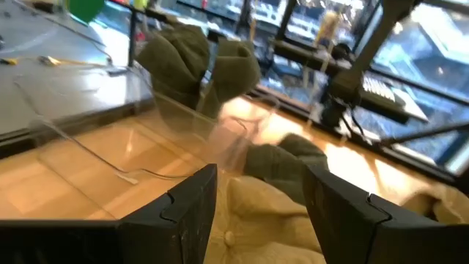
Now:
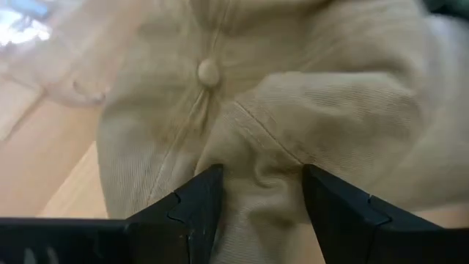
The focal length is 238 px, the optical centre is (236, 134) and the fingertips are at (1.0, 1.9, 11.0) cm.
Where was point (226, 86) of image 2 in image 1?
[235, 245]
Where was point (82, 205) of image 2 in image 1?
out of view
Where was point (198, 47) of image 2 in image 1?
[227, 223]
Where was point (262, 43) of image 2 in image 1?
[258, 227]
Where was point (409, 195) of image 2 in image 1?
out of view
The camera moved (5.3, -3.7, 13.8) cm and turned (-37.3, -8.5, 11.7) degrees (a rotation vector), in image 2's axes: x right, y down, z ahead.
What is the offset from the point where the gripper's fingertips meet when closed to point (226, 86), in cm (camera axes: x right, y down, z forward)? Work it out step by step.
Same point in image 1: (235, 245)
Lens distortion: small
Without the rotation = (235, 245) rotated by (37.3, 8.5, -11.7) degrees = (276, 78)
Parallax in x = 276 - 226 = 50 px
Pixels from centre = 276 - 236 = 40 px
Depth = (focal length × move right - pixels from centre × move ahead) / parallax = (238 × 5.3 - 40 × 13.8) / 50 = (1261.4 - 552) / 50 = 709.4 / 50 = 14.2 cm
Right of the camera = (x - centre x) × depth / focal length = (226 - 236) × 14.2 / 238 = -0.6 cm
Down from the camera = (y - centre y) × depth / focal length = (86 - 134) × 14.2 / 238 = -2.9 cm
From the fingertips = (right, down, depth) - fingertips = (-0.6, -2.9, 14.2) - (1.0, 1.9, 11.0) = (-1.6, -4.8, 3.2) cm
Is that point where the fingertips would close? no
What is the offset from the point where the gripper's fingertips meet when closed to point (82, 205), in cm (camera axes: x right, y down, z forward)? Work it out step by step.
Same point in image 1: out of view, so can't triangulate
Depth by eye ≈ 13.2 cm
Right of the camera ≈ -8.7 cm
Down from the camera ≈ 4.0 cm
From the fingertips = (right, down, depth) - fingertips = (-8.7, 4.0, 13.2) - (1.0, 1.9, 11.0) = (-9.7, 2.1, 2.2) cm
Is that point where the fingertips would close? no
